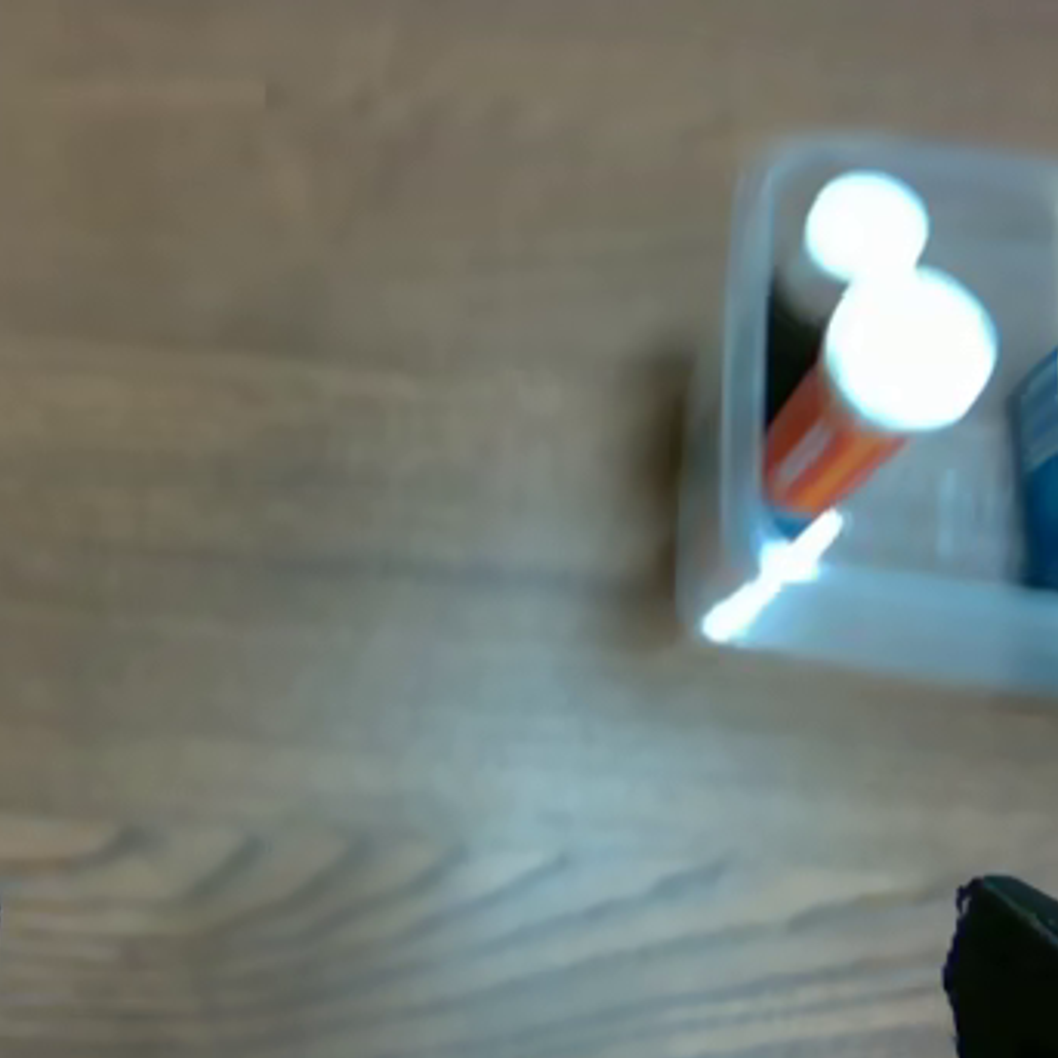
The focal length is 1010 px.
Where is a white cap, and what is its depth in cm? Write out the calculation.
Location: (908, 340)
Edges: (825, 351), (994, 351)
Size in pixels = 994 − 825 = 169 px
Actual size ≈ 3.6 cm
Distance = focal length × actual size / size in pixels = 1010 × 3.6 / 169 = 21.5 cm
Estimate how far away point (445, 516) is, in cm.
33.7
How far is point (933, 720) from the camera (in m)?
0.325
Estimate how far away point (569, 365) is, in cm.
35.8
